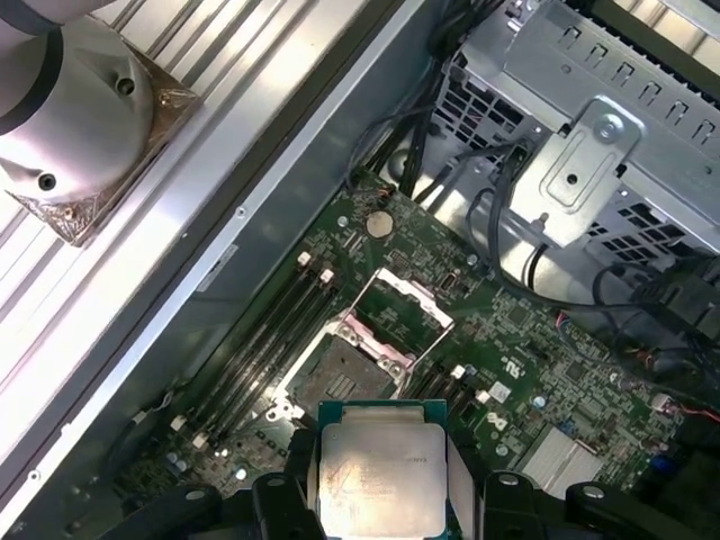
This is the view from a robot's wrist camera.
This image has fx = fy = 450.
Straight-line distance, the surface at 218,29 to the surface at 269,36: 4cm.
From the lens, the surface at 648,267 is about 32cm away.
In the real scene, the surface at 614,87 and the surface at 512,90 are separated by 6cm, point to point.
From where the picture was taken, the surface at 269,36 is about 37cm away.
Looking through the camera, the surface at 144,149 is about 36cm away.
